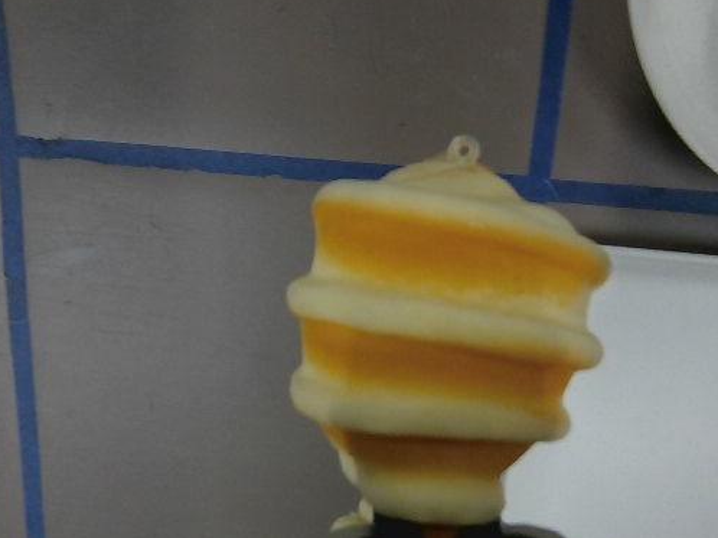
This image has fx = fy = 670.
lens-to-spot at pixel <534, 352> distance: 0.13 metres
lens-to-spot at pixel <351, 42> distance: 0.28 metres
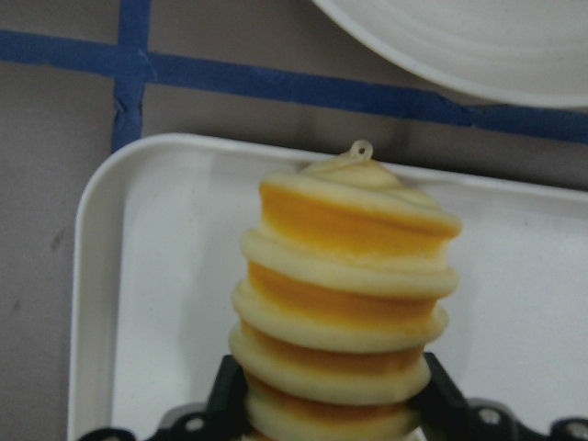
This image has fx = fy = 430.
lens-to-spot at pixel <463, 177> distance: 0.13 metres
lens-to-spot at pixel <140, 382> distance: 0.16 metres
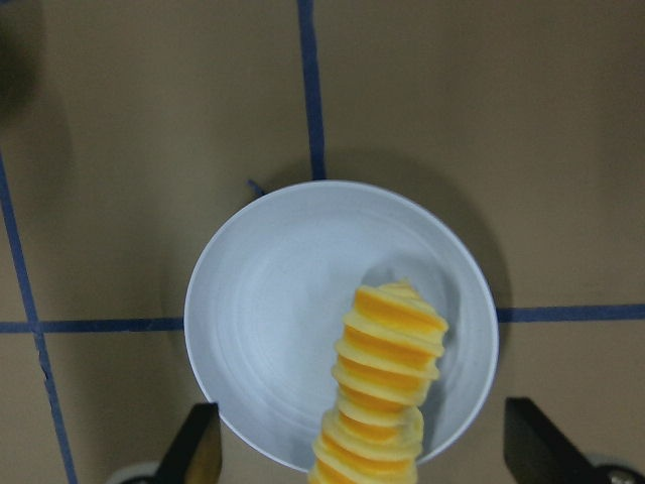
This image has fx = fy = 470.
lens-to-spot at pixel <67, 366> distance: 0.37 metres
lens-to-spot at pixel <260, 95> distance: 0.29 metres
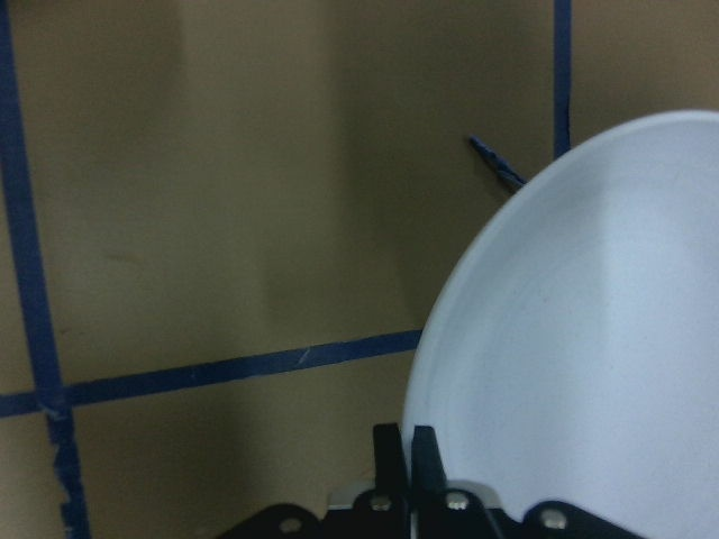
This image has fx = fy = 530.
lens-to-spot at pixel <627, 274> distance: 0.19 metres
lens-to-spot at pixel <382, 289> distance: 0.27 metres
